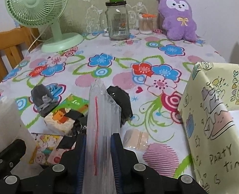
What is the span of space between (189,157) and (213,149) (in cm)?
7.2

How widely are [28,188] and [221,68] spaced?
0.234 meters

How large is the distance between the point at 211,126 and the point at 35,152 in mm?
211

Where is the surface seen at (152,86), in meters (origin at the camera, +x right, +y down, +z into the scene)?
(0.067, -0.021, 0.308)

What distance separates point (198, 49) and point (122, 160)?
48.4 cm

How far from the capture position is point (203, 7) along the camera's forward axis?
1.776 ft

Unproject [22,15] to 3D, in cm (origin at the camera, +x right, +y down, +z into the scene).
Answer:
(-29.4, -26.3, 36.6)

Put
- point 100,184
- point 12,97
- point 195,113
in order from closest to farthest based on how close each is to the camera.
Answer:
point 100,184, point 195,113, point 12,97

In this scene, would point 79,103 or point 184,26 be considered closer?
point 79,103

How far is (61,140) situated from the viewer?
0.587 feet

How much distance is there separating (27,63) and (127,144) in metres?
0.462

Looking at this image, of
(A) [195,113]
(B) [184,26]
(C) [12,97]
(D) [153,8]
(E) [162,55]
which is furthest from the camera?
(D) [153,8]

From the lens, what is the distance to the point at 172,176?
0.168 m

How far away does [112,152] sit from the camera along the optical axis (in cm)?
10.4

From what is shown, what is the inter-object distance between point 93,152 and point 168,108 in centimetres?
18.4

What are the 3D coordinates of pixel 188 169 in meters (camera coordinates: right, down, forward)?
(0.094, 0.094, 0.172)

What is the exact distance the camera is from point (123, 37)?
1.688 ft

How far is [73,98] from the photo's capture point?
255 millimetres

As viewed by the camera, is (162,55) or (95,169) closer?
(95,169)

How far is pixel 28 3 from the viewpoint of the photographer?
1.099 feet

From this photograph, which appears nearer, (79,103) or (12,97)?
(79,103)

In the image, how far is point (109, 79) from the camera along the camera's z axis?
13.27 inches

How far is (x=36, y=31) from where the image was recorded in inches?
23.74
